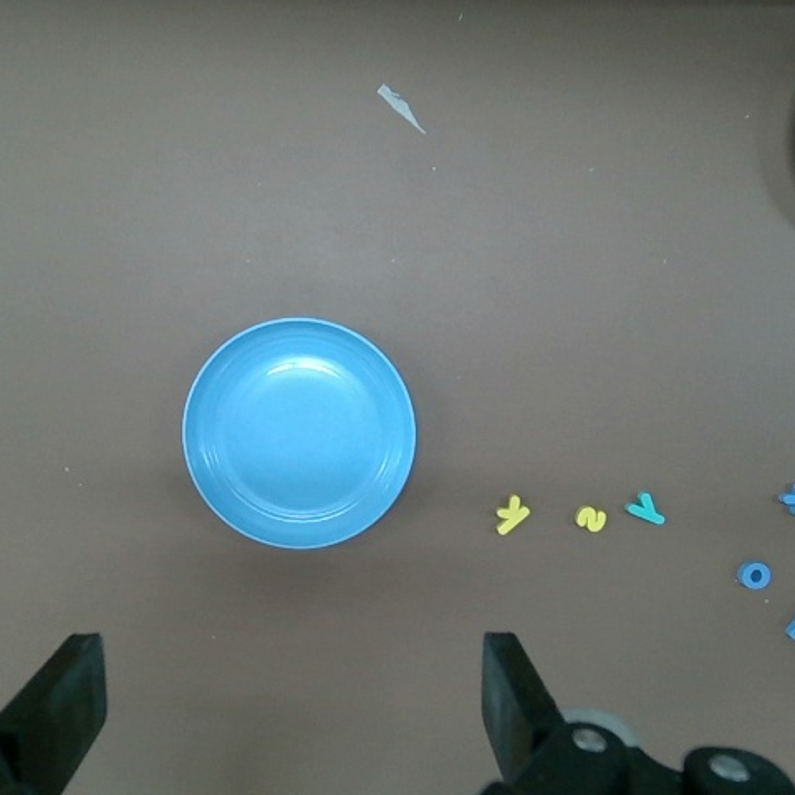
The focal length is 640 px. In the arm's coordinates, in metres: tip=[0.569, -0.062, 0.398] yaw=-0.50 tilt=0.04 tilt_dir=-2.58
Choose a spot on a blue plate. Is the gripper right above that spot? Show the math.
Blue plate: at (300, 421)
Spot straight below the gripper: (333, 421)
Offset right in the picture ≈ -0.028 m
Offset up in the picture ≈ -0.001 m
Picture right, in the arm's axes = (cos(yaw), sin(yaw)) = (cos(-0.50), sin(-0.50)) = (0.878, -0.479)
Picture up, in the arm's axes = (-sin(yaw), cos(yaw)) = (0.479, 0.878)
Move = offset right × picture right + offset up × picture up = -0.028 × (0.878, -0.479) + (-0.001) × (0.479, 0.878) = (-0.025, 0.013) m
Target = tip + move = (0.569, -0.062) + (-0.025, 0.013) = (0.544, -0.049) m
Distance to move = √((-0.025)² + 0.013²) = 0.028 m
Lined up (within 0.02 m)? 0.028 ≥ 0.02, so no
